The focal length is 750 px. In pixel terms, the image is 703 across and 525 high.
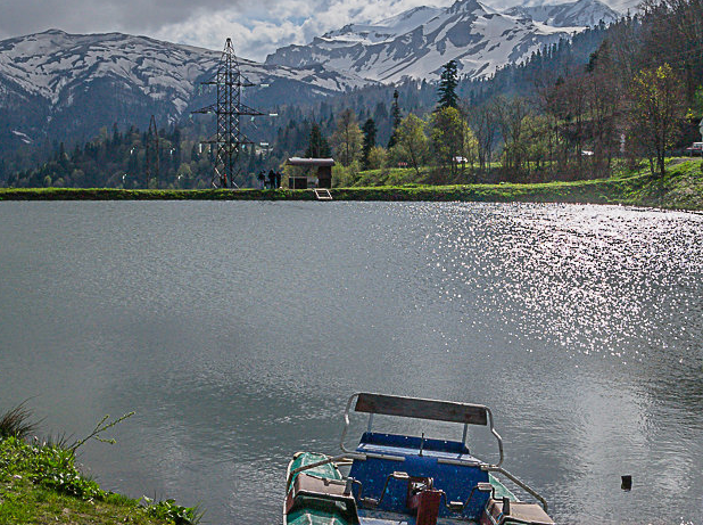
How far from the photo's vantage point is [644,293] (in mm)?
36838

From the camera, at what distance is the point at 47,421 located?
1713 centimetres

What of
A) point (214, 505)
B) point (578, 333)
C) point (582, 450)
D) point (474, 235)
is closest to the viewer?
point (214, 505)

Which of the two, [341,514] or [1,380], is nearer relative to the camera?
[341,514]

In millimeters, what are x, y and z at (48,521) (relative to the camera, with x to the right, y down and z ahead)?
(-4463, 3803, 10714)

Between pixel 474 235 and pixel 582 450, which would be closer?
pixel 582 450

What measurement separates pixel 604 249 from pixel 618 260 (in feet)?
15.4

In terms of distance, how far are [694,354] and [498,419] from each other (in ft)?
34.9

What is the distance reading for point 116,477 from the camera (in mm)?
14579

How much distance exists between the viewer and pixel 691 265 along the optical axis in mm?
44985

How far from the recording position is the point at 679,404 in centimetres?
2078

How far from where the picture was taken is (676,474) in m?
16.3

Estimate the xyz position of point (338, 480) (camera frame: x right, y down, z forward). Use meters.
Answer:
(-0.24, 3.73, 12.84)

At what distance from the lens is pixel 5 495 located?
444 inches

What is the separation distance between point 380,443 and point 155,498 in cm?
435

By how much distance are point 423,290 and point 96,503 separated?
81.2ft

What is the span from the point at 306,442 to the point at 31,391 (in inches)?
313

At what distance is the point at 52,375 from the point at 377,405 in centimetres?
1116

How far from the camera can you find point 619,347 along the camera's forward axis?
26.6 m

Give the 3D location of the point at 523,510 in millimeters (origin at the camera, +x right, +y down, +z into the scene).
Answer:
(2651, 3846, 11820)

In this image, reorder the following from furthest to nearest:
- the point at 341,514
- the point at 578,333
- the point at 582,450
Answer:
the point at 578,333 > the point at 582,450 > the point at 341,514

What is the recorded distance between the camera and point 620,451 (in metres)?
17.3
